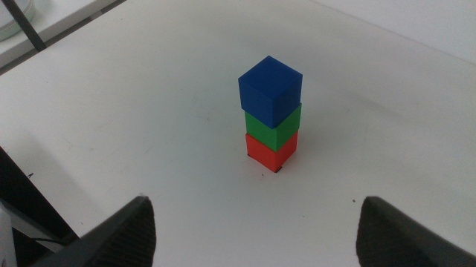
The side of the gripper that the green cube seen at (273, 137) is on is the right.
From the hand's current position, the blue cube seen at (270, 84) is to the right.
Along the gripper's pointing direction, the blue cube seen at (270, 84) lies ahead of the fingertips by 25 centimeters.
